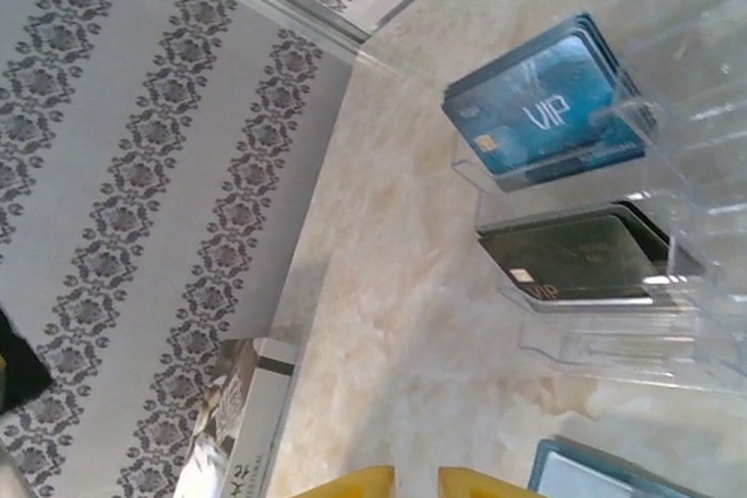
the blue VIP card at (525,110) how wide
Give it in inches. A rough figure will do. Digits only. 2
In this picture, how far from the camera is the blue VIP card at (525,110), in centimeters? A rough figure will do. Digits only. 24
